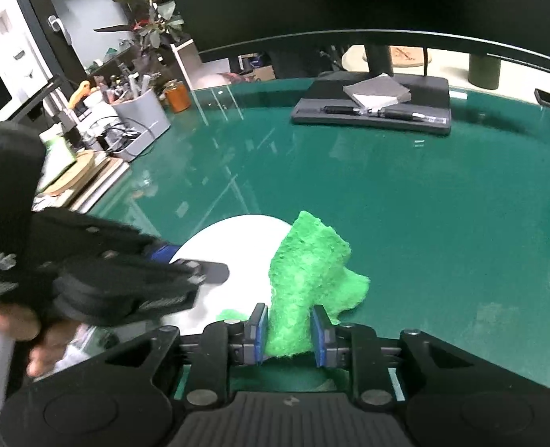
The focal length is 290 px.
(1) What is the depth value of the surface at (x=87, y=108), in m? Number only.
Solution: 0.501
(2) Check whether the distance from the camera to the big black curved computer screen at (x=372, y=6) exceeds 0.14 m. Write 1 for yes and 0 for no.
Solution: 1
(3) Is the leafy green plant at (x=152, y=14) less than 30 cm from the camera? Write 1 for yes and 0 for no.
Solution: 0
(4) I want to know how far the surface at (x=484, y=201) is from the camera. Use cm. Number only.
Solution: 24.8
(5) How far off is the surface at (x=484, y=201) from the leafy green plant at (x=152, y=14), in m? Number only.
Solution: 0.747
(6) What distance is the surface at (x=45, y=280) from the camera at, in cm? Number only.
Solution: 11.3
